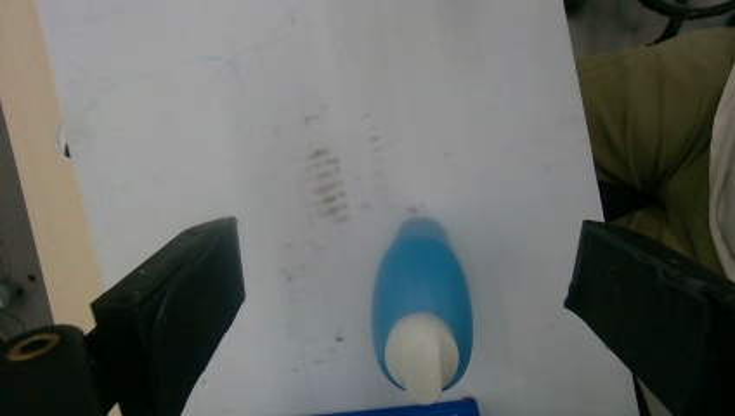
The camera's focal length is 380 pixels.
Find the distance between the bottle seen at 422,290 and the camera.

~7.6 inches.

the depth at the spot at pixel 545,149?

~13.0 inches.

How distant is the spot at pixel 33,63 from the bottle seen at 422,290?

~19.0 inches.

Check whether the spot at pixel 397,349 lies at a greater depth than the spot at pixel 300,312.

No.

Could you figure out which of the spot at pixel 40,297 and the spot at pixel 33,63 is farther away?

The spot at pixel 40,297.

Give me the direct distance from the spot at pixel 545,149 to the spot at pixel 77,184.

~18.8 inches.

